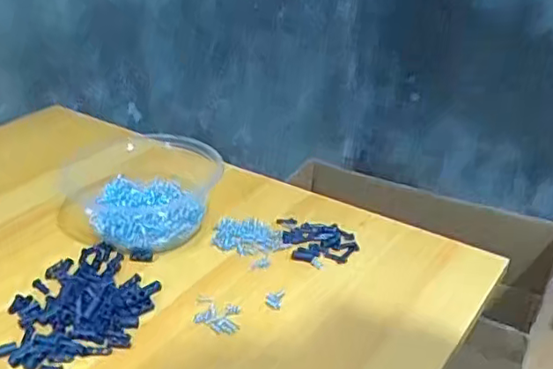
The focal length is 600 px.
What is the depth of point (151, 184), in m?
0.53
